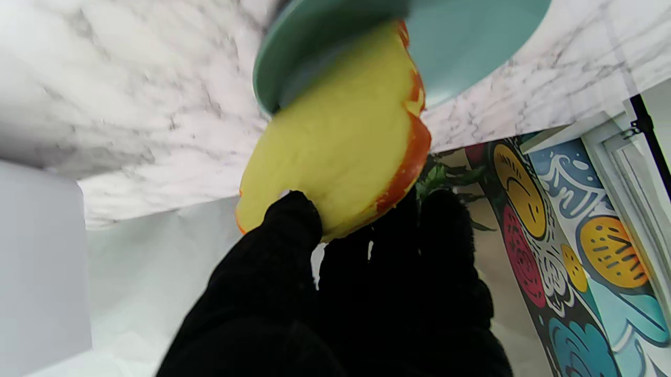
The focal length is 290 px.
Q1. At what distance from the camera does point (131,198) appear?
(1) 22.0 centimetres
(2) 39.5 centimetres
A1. 2

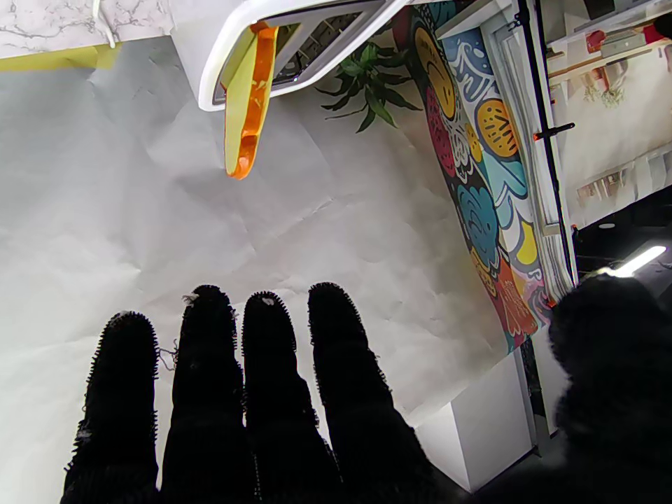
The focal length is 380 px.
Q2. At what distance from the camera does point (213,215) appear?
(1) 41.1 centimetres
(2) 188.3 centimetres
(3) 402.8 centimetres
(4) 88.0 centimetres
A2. 4

